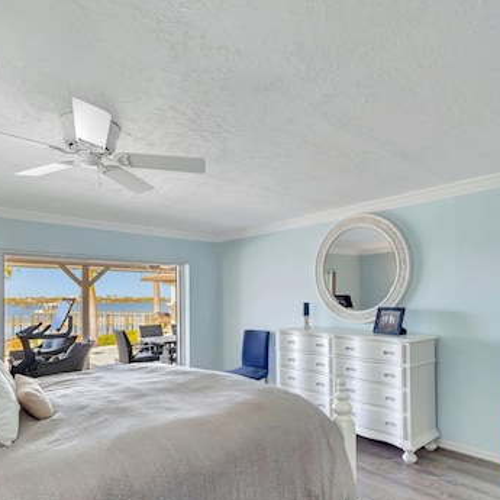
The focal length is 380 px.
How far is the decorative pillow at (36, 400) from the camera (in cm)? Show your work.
Opposite edges: (16, 375), (47, 419)
Physical size ~ 24.2 cm
Apparent size = sqrt((47 - 16)**2 + (419 - 375)**2) = 54 px
Distance from the camera = focal length * physical size / apparent size = 380 * 24.2 / 54 = 170.3 cm
